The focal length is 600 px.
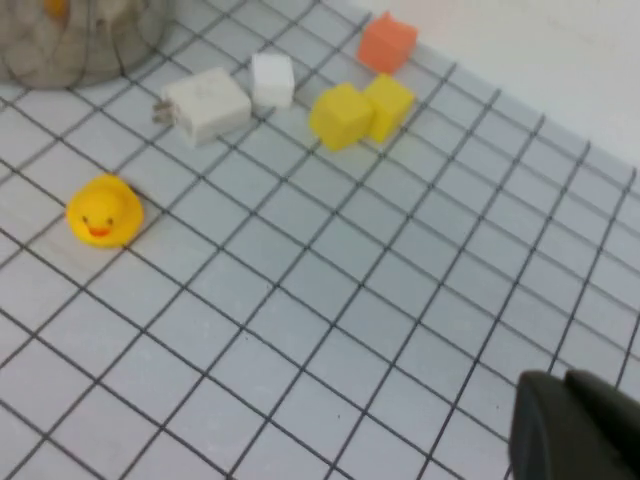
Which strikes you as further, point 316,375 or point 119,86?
point 119,86

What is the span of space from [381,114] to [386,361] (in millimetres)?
198

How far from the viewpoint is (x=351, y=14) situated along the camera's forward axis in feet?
1.933

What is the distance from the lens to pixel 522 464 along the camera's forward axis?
110mm

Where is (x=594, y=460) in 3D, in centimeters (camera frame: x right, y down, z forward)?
(3.8, 2.9, 8.5)

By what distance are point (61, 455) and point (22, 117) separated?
24.6cm

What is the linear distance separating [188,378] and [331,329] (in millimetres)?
101

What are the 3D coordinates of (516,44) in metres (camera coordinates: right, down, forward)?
(0.172, -0.181, 0.531)

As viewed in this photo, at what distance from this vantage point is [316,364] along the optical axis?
1.312 ft

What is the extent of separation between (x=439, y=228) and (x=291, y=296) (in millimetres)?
140

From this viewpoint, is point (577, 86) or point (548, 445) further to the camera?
point (577, 86)

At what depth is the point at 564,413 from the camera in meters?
0.097

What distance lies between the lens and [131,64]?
0.475 m

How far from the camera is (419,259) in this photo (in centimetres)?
46.3

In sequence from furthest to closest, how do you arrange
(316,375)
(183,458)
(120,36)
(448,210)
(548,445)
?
(448,210)
(120,36)
(316,375)
(183,458)
(548,445)

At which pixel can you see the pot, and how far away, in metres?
(70, 39), 0.416 metres

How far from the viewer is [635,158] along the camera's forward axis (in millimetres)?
554

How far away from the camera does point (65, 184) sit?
1.392 ft
